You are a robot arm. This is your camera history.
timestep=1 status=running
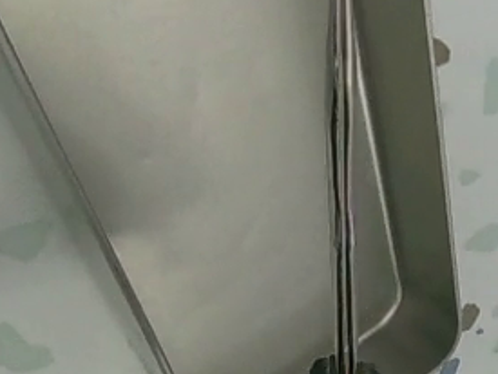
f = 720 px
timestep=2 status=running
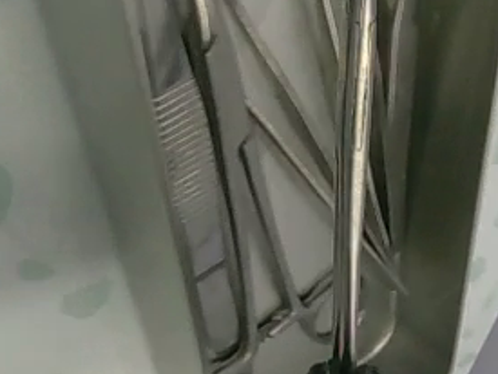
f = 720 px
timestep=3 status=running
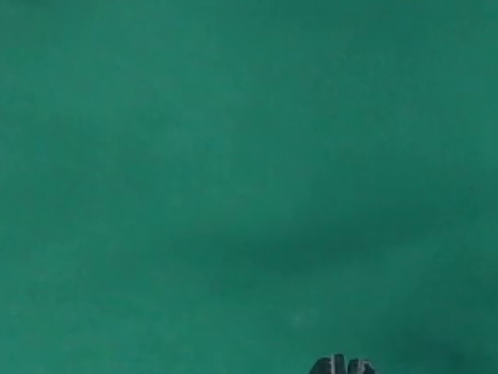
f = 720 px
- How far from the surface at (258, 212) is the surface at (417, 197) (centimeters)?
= 3.5
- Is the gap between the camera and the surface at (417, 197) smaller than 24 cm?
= Yes.
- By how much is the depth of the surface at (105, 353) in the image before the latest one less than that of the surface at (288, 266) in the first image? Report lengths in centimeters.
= 3.6
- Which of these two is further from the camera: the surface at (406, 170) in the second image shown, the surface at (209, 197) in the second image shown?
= surface at (406, 170) in the second image shown
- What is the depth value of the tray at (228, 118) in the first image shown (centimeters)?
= 18.0
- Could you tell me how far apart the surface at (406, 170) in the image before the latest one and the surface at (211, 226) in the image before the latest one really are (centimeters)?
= 6.7
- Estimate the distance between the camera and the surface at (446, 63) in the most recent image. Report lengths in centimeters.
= 13.7
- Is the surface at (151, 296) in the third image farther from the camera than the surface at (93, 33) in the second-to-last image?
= Yes.
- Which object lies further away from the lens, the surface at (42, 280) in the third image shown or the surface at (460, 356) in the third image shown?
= surface at (42, 280) in the third image shown
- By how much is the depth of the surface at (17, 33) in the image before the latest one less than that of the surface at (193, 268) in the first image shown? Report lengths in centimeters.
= 6.3
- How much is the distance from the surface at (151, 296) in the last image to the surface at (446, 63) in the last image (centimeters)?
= 8.8
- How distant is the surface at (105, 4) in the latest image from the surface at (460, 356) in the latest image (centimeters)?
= 10.7
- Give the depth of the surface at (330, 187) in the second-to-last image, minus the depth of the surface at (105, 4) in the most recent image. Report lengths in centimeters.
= 3.5
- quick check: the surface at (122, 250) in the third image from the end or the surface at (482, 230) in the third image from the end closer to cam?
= surface at (122, 250) in the third image from the end
